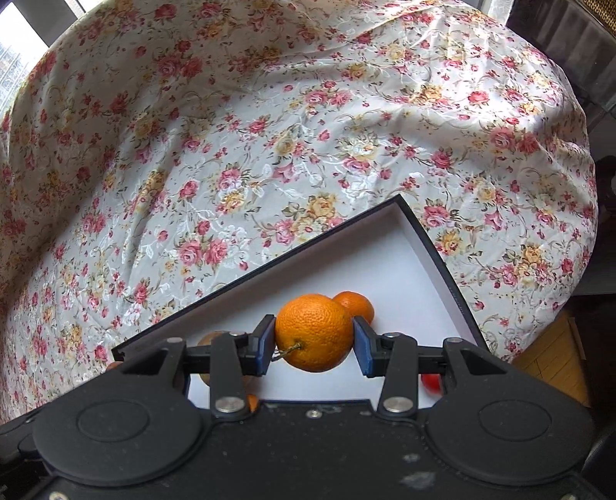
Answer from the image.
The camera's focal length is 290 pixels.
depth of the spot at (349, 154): 0.297 meters.
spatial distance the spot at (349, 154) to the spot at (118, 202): 0.305 meters.
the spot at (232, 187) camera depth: 0.304 meters.
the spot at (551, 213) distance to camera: 0.261 meters.
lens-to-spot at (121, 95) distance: 0.256 meters.
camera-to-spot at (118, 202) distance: 0.316 meters.
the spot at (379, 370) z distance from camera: 0.093 meters.
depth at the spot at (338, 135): 0.301 meters.
